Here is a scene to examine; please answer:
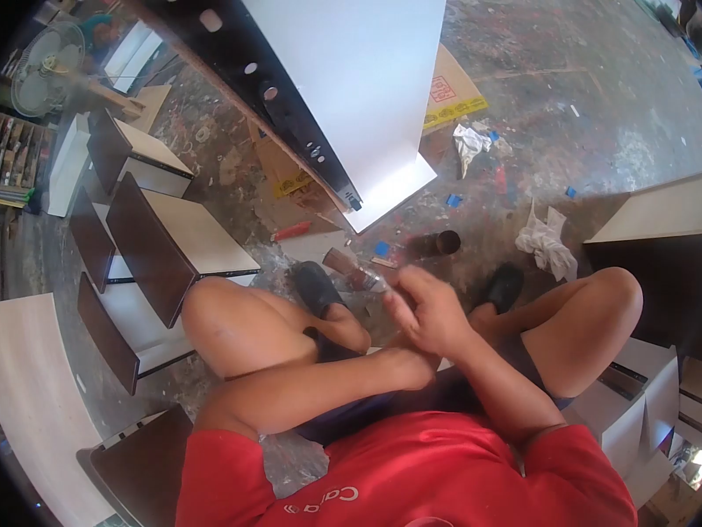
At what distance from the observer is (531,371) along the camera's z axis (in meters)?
0.393

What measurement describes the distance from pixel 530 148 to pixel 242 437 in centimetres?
106.5

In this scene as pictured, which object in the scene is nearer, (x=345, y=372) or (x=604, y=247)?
(x=345, y=372)

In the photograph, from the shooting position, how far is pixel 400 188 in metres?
0.324

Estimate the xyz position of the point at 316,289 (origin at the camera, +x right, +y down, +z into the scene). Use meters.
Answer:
(-0.102, 0.077, 0.790)

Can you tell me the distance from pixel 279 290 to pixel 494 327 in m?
0.655

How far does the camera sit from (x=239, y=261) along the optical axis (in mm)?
752

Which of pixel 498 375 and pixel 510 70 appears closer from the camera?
pixel 498 375

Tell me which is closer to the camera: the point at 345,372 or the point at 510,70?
the point at 345,372

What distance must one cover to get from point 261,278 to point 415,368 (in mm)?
661

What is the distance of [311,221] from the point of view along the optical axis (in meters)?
0.823

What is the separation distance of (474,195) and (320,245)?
1.654 ft

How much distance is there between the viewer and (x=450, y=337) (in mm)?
315

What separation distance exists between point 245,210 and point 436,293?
764 millimetres

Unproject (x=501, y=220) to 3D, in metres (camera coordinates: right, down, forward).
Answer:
(0.465, -0.133, 0.736)

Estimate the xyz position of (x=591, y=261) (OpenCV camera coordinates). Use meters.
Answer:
(0.868, 0.000, 0.689)

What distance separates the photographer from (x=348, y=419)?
0.427 meters

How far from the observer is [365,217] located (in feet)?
1.095

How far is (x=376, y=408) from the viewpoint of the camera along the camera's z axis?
0.430 m

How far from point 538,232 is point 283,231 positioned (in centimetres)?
82.1

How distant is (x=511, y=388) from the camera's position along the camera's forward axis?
1.011ft
